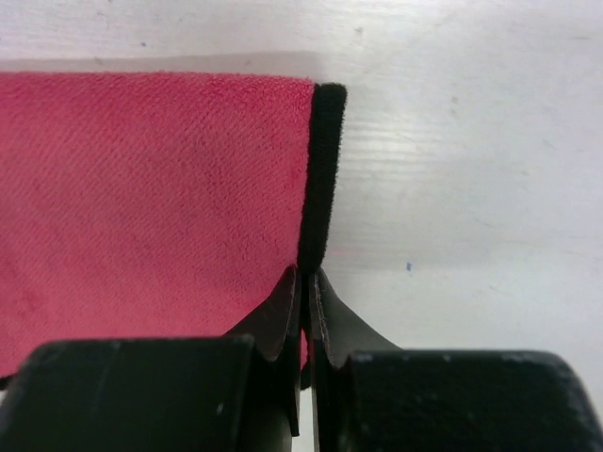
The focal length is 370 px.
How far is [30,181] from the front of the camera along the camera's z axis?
133 millimetres

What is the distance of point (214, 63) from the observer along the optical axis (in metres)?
0.13

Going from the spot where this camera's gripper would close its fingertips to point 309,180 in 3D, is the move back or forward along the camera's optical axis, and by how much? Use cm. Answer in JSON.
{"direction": "back", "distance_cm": 1.9}

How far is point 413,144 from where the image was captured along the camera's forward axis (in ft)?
0.49

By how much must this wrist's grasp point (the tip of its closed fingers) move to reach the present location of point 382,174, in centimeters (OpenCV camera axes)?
(3.2, -4.2, 0.5)

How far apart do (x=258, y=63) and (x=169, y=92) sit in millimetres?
32

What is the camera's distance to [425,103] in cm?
14.1

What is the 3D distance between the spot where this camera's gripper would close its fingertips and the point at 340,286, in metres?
0.04

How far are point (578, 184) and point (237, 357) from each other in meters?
0.18

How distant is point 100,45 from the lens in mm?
121

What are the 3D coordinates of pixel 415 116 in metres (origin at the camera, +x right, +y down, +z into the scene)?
(0.042, -0.045, 0.143)

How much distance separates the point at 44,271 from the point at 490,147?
194mm

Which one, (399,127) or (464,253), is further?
(464,253)

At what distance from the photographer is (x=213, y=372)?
3.2cm

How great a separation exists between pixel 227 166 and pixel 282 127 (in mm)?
25

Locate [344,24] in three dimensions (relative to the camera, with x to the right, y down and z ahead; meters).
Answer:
(0.012, -0.071, 0.125)

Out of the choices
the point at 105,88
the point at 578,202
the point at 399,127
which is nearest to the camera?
the point at 105,88

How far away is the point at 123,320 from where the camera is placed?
0.17 m

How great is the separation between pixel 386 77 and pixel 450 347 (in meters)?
0.15

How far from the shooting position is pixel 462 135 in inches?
5.86

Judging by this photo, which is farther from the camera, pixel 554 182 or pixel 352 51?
pixel 554 182

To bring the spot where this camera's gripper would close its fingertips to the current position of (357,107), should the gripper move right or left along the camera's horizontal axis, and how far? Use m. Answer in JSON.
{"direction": "right", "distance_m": 0.020}

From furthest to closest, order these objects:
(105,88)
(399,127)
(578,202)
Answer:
(578,202) → (399,127) → (105,88)

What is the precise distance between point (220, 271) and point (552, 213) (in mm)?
154

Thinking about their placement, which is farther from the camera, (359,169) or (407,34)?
(359,169)

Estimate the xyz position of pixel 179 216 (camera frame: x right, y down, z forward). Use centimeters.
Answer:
(-5.0, -0.6, 14.3)

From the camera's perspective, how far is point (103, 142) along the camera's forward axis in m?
0.13
